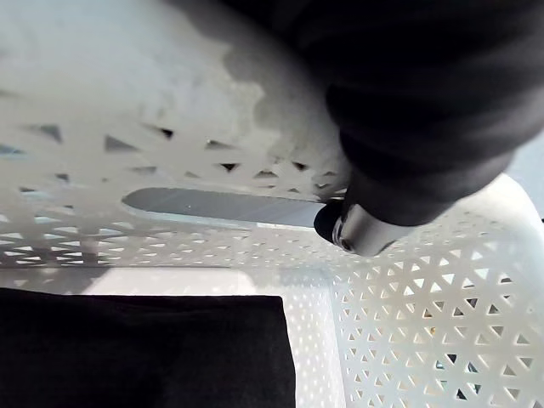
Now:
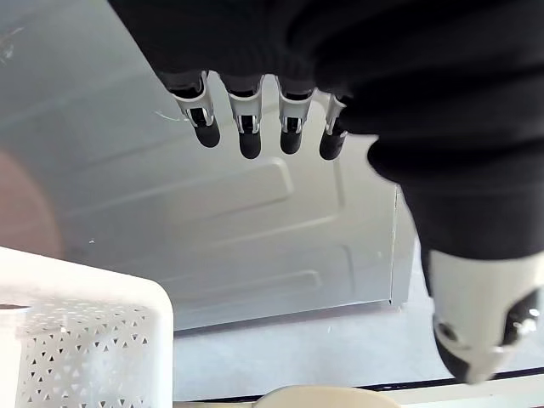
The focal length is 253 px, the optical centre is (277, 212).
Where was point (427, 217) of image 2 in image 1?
on the gripper
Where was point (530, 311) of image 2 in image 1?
moved
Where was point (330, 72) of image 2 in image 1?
on the gripper
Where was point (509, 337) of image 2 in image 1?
moved
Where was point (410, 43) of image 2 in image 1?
on the gripper
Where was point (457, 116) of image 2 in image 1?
on the gripper
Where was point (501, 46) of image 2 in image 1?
on the gripper
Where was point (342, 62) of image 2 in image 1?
on the gripper
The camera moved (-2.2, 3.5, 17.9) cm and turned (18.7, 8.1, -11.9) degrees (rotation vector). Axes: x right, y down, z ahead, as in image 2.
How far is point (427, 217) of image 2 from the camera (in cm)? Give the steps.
Same point in image 1: it moves with the camera, so can't triangulate
Depth by eye ≈ 6.1 cm
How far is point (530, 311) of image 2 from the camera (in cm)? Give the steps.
Same point in image 1: it moved, so can't triangulate
Depth by eye ≈ 7.0 cm
